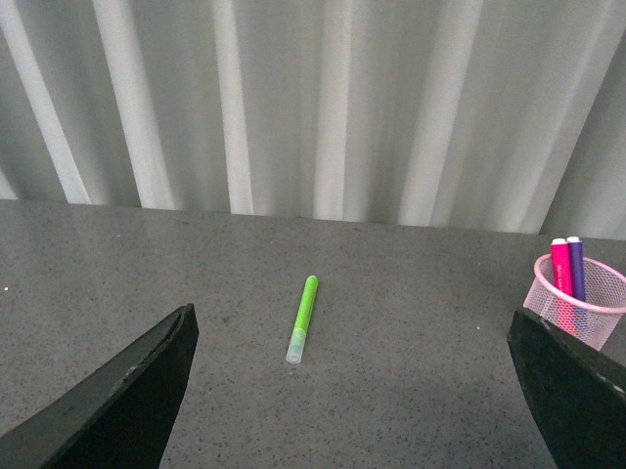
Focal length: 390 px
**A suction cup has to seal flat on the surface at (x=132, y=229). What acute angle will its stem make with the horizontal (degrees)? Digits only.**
90

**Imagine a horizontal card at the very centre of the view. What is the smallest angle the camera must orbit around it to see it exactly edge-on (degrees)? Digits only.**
30

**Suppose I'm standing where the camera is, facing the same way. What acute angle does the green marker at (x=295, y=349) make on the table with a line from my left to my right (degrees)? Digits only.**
81

